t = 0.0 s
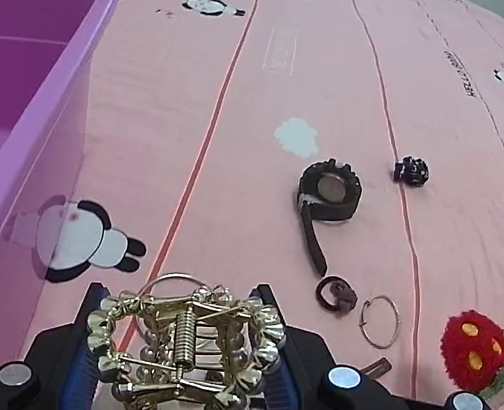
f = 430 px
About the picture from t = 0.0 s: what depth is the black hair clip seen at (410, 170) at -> approx. 51.8 centimeters
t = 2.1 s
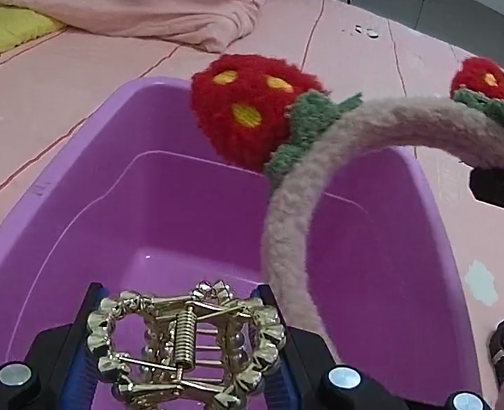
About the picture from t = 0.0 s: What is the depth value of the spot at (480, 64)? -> approx. 92.8 centimeters
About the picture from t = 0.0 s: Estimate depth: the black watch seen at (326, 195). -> approx. 46.9 centimeters
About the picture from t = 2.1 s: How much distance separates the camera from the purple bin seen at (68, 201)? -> approx. 24.5 centimeters
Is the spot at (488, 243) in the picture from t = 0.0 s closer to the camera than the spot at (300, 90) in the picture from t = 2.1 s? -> nope
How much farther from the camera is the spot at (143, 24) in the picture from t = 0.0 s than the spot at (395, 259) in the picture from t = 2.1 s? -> 35.7 centimeters
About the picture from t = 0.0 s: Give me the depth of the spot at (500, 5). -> approx. 203.2 centimeters
